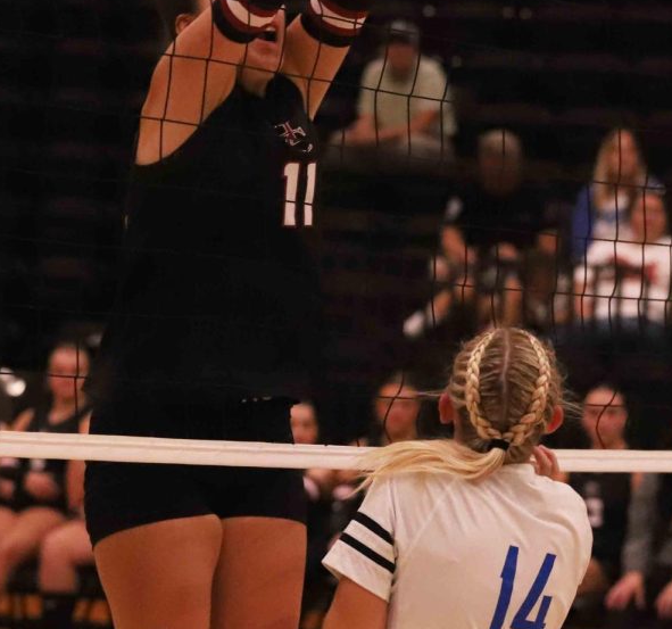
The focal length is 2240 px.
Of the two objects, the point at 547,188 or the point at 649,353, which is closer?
the point at 649,353

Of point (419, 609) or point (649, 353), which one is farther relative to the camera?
point (649, 353)

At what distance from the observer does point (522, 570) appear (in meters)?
3.74

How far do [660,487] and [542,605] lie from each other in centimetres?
678

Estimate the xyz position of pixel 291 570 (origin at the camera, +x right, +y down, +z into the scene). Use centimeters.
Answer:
(-9, 51, 450)

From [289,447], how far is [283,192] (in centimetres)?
52

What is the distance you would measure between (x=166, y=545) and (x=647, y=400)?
6.59 meters

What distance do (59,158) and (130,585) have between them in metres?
8.06

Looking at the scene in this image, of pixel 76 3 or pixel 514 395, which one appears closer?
pixel 514 395

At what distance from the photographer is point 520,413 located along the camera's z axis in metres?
3.81

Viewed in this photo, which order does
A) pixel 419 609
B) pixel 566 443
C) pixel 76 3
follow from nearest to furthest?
pixel 419 609, pixel 566 443, pixel 76 3

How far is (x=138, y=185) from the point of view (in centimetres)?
452

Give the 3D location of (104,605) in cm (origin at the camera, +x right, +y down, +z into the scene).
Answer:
(-130, 163, 1248)

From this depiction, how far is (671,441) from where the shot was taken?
33.7 ft

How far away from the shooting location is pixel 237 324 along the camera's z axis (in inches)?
176

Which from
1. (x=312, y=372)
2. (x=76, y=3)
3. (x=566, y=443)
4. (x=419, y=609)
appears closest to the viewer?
(x=419, y=609)

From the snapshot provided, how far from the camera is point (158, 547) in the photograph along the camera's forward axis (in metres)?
4.32

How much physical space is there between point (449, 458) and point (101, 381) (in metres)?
1.01

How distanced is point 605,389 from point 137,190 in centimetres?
570

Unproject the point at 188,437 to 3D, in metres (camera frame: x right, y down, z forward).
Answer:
(-0.30, 0.25, 4.49)

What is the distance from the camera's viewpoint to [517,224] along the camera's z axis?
11131mm

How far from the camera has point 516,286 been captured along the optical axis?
10.4 metres

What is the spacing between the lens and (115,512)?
439 cm
